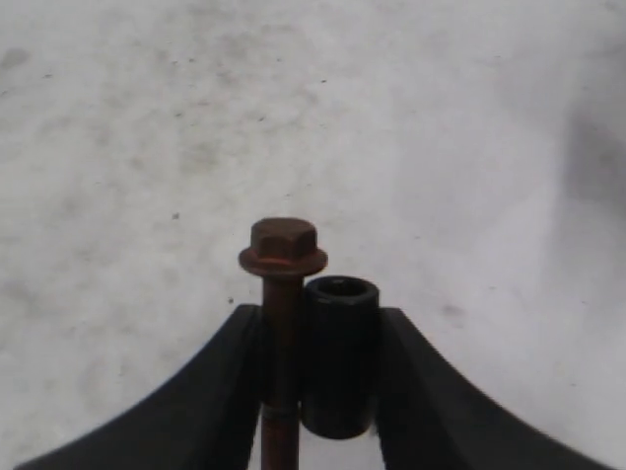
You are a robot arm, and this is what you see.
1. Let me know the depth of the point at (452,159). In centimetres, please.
approx. 24.2 cm
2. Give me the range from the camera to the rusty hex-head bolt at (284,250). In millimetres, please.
approx. 109 mm
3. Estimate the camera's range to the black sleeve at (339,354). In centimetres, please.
approx. 11.0 cm
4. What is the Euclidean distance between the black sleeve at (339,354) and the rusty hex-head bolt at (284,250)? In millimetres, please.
approx. 26 mm
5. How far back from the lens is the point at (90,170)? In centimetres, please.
approx. 23.1 cm
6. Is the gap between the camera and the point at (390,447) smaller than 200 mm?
yep
